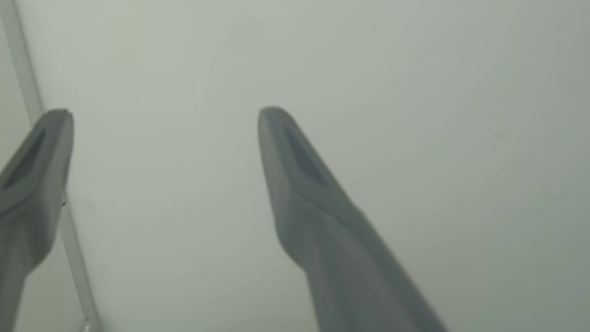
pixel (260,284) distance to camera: 675 mm
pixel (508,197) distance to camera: 559 mm
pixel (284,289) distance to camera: 669 mm
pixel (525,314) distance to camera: 606 mm
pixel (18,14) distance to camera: 585 mm
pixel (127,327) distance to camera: 767 mm
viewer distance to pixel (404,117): 547 mm
